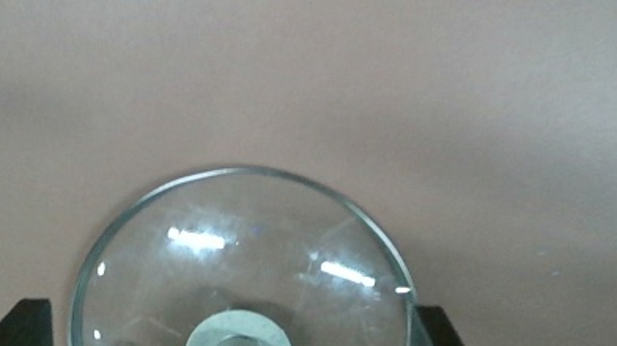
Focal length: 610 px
Moving straight along its axis, the tool tip reaches the level of the lid seen at (243, 327) after 0.21 metres.
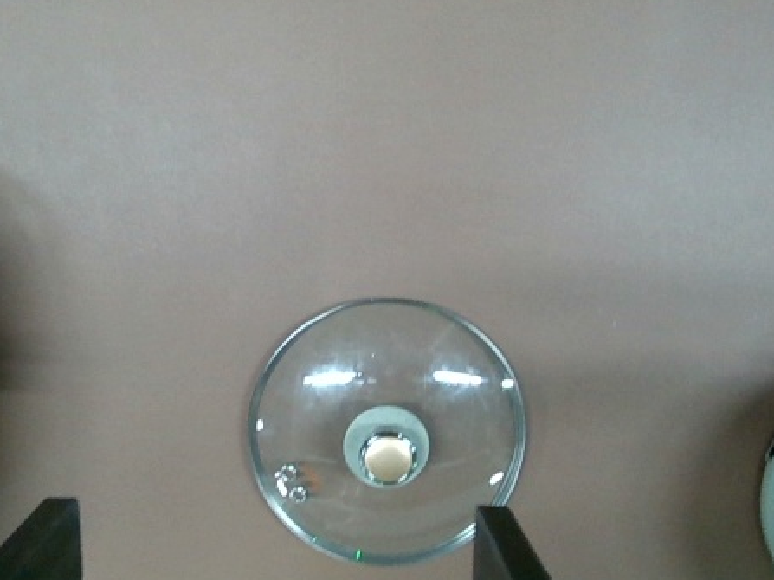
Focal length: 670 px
Moving straight along its axis, the tool tip reaches the level of the lid after 0.37 metres.
